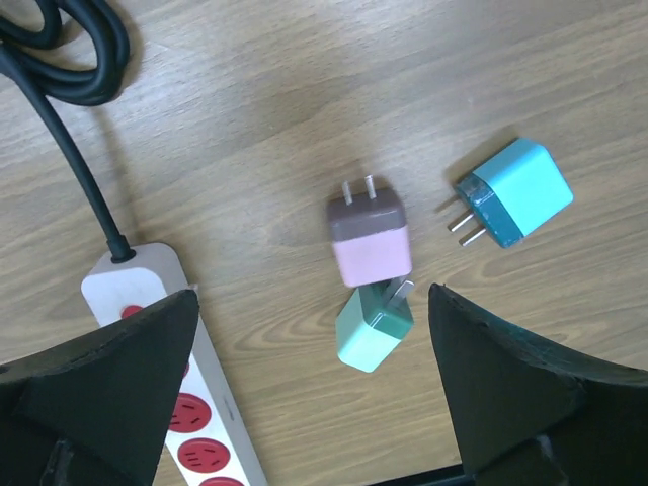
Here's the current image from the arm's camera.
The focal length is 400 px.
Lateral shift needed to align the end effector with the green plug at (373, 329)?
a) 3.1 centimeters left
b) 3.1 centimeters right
b
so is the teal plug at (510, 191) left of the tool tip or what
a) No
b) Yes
a
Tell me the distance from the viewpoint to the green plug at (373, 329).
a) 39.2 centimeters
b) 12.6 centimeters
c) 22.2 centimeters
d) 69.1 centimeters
c
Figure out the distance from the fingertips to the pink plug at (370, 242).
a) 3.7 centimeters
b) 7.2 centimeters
b
